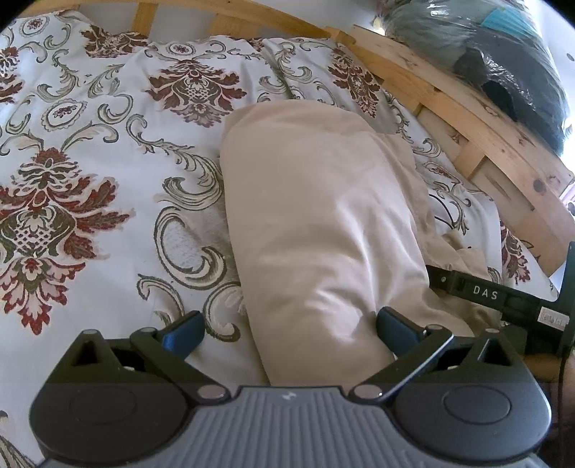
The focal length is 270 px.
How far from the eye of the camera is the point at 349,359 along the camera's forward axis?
12.5 centimetres

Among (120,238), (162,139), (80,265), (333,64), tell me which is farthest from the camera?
(333,64)

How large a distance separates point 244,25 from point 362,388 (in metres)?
0.725

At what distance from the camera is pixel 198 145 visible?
285mm

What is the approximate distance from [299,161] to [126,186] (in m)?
0.154

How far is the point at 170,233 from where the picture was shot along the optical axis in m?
0.192

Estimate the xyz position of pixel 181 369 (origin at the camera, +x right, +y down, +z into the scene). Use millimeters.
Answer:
(-32, 35, 69)

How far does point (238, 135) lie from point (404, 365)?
0.232m

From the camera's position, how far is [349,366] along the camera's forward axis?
0.125 m

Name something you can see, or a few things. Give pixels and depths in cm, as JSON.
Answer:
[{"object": "beige garment", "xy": [323, 223], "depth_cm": 16.1}, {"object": "floral bedspread", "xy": [90, 162], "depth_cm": 20.0}]

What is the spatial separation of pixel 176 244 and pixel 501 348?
204 millimetres

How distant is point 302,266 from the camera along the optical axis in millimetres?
150

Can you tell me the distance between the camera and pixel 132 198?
197 mm

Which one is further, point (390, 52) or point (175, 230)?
point (390, 52)

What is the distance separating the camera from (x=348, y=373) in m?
0.124

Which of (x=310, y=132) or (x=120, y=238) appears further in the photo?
(x=310, y=132)

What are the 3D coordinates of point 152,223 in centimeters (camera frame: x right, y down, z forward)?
(-10.7, -2.1, 19.0)

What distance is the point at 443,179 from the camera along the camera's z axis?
0.391 m
